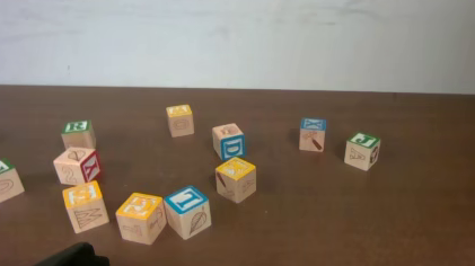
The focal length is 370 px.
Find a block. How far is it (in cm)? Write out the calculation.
Position in the image: (139, 213)
Edges: (116, 214), (166, 222)
Span in pixels = √((166 - 116)² + (222 - 214)²) = 51 px
Physical span ≈ 4.4 cm
Depth = focal length · physical span / span in pixels = 370 · 4.4 / 51 = 31.9 cm
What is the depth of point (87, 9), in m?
0.58
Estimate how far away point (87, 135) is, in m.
0.45
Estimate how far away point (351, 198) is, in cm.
38.9
